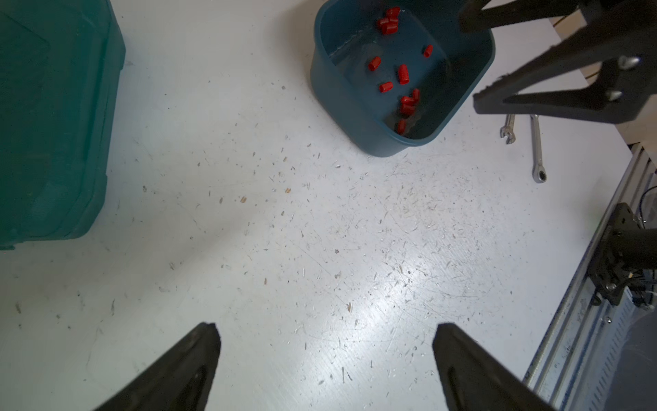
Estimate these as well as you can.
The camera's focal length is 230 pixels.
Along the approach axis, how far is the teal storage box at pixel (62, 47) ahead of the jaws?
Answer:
Approx. 12.0 centimeters
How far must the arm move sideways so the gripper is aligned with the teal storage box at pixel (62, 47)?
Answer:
Left 17.9 centimeters
